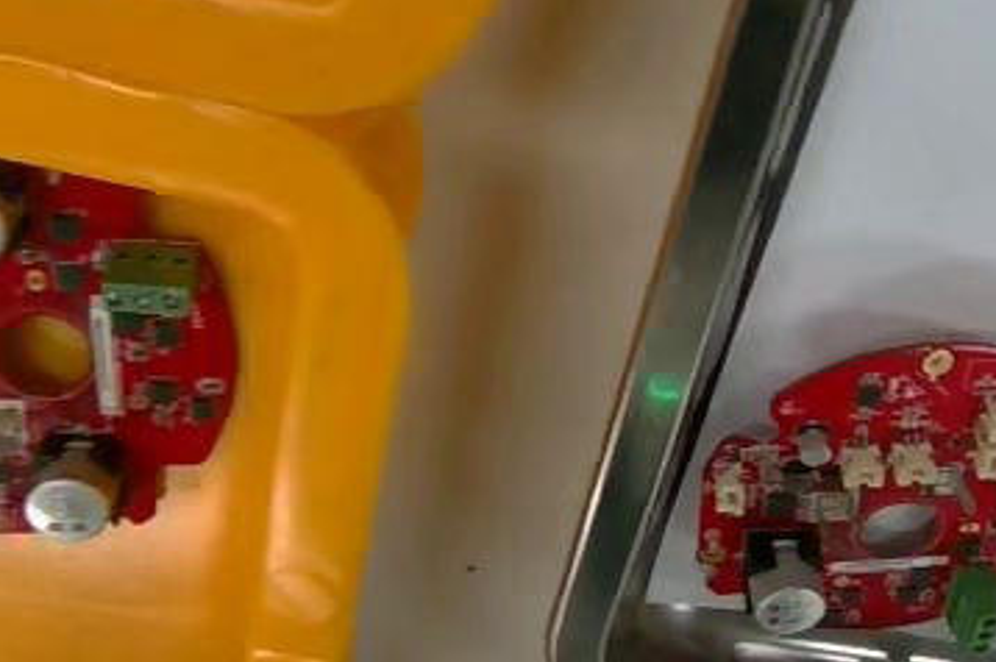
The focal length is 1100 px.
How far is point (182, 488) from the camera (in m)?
0.245
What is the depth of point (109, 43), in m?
0.135
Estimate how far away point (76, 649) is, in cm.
26.7
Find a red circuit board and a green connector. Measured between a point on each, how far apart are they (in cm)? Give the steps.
Red circuit board: at (930, 432), depth ≈ 23.0 cm
Green connector: at (977, 599), depth ≈ 25.4 cm
Difference across the image ≈ 4.5 cm
Depth difference = 25.4 − 23.0 = 2.4 cm
Total distance = √(difference across the image² + depth difference²) = √(4.5² + 2.4²) = 5.1 cm
